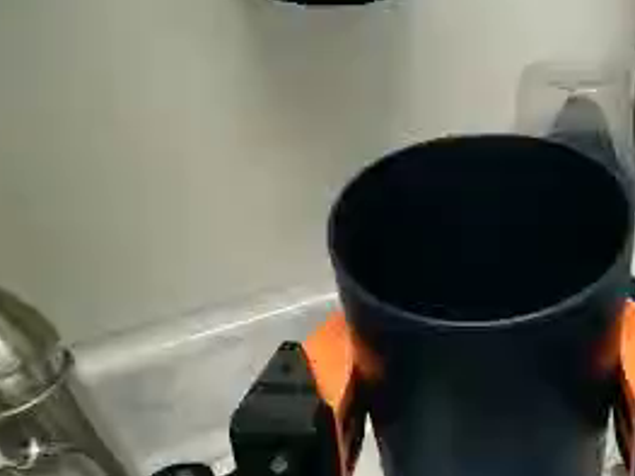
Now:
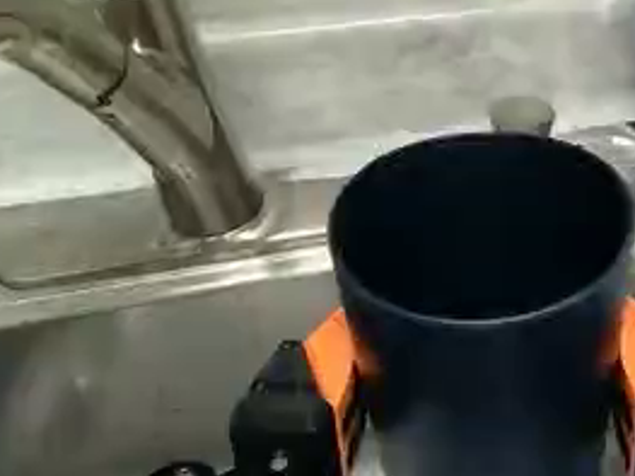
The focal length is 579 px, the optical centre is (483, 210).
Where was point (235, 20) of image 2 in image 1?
[127, 337]
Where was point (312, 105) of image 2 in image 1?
[218, 396]
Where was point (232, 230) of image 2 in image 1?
out of view
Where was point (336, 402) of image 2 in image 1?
on the gripper
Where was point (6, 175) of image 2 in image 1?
out of view
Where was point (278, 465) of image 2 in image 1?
on the gripper
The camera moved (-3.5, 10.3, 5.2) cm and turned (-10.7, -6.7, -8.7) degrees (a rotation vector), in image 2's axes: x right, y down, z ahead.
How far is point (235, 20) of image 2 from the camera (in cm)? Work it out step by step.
Match in image 1: (127, 337)
Lens distortion: small
With the camera's turn undone = (127, 337) rotated by (10.7, 6.7, 8.7) degrees = (213, 177)
Parallax in y = 177 - 20 = 157 px
Pixels from centre = 177 - 210 = -33 px
Depth = (focal length * move down - pixels from centre * move ahead) / parallax = (579 * 10.3 - (-33) * 5.2) / 157 = (5963.7 - (-171.6)) / 157 = 6135.3 / 157 = 39.1 cm
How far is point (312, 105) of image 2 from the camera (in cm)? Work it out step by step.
Match in image 1: (218, 396)
Lens distortion: small
With the camera's turn undone = (218, 396) rotated by (10.7, 6.7, 8.7) degrees = (288, 243)
Parallax in y = 243 - 105 = 138 px
Pixels from centre = 243 - 210 = 33 px
Depth = (focal length * move down - pixels from centre * move ahead) / parallax = (579 * 10.3 - 33 * 5.2) / 138 = (5963.7 - 171.6) / 138 = 5792.1 / 138 = 42.0 cm
